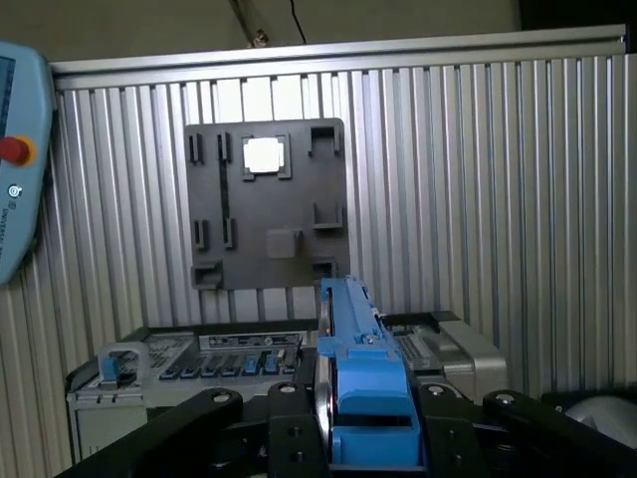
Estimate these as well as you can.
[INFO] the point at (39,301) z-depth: 21 inches
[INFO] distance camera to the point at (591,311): 21 inches
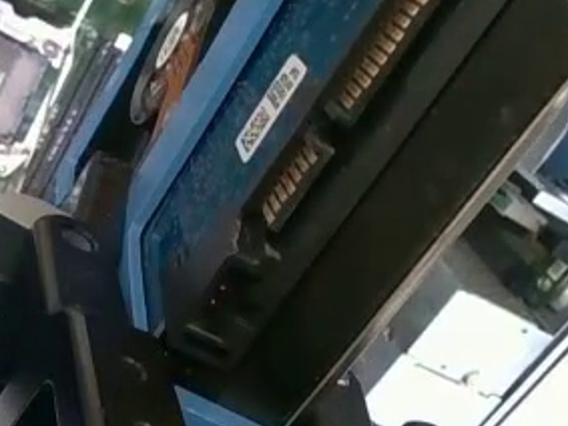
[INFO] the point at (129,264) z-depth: 5 inches
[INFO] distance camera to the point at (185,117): 5 inches
